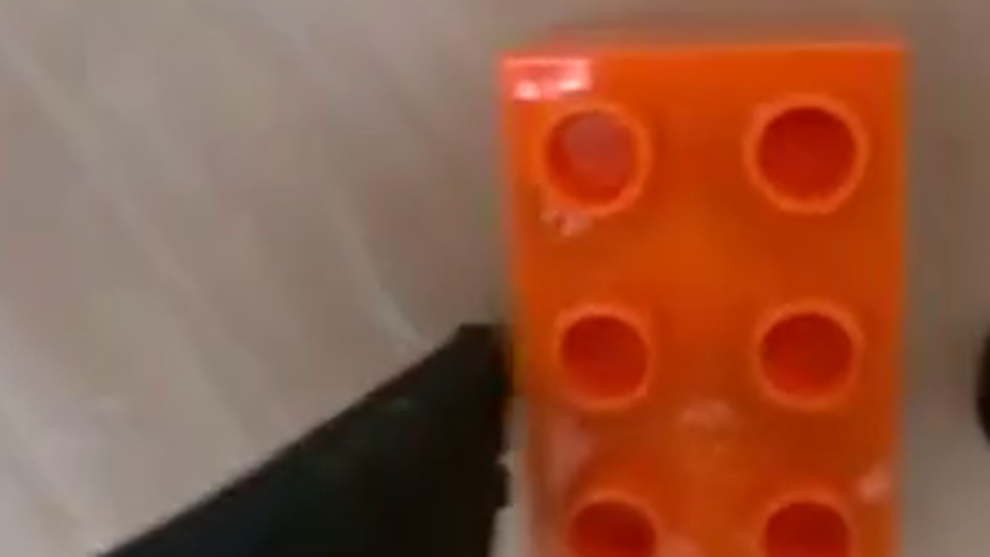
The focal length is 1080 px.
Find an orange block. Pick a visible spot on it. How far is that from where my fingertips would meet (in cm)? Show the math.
Where the fingertips would meet: pixel (756, 397), depth: about 11.0 cm
Orange block: pixel (701, 158), depth: about 7.6 cm
Ahead = object depth - fingertip depth = 7.6 - 11.0 = -3.4 cm
Right of the fingertips: about -0.7 cm
Down from the fingertips: about -2.3 cm
Distance = sqrt(ahead^2 + right^2 + down^2) = sqrt((-3.4)^2 + (-0.7)^2 + (-2.3)^2) = 4.2 cm
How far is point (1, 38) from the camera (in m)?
0.093
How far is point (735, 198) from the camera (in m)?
0.077
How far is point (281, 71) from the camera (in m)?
0.092
